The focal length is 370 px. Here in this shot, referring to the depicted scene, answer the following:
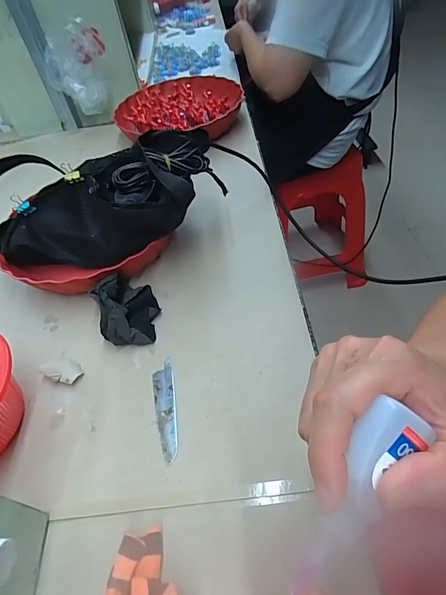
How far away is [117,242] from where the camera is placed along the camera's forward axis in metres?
0.469

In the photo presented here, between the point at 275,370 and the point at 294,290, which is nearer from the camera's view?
the point at 275,370

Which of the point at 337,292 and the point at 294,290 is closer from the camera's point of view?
the point at 294,290

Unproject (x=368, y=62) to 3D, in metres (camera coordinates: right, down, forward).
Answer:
(0.299, -0.483, 0.769)

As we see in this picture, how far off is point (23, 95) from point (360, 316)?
117.1 centimetres

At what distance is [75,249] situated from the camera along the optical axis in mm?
479

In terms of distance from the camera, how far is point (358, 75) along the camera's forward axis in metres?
0.780

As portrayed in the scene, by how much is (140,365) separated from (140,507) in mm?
136

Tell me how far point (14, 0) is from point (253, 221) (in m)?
0.561

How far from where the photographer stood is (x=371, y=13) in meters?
0.741

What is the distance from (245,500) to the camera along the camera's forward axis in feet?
0.977

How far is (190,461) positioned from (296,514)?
0.095 m

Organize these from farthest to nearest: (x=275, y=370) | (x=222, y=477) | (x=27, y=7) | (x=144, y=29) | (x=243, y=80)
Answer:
(x=144, y=29)
(x=243, y=80)
(x=27, y=7)
(x=275, y=370)
(x=222, y=477)

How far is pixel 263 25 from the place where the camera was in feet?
3.053

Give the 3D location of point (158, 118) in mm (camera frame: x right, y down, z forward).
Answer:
(-114, -317, 663)

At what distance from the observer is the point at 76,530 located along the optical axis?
0.300m

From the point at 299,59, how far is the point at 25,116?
24.52 inches

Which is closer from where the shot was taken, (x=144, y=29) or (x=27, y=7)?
(x=27, y=7)

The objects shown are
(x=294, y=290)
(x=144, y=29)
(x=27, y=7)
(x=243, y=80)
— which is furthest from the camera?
(x=144, y=29)

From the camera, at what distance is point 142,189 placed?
0.427 meters

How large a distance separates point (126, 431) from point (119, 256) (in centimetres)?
22.8

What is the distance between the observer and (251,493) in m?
0.300

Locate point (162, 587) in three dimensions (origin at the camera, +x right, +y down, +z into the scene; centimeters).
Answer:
(-4.1, 19.7, 25.4)
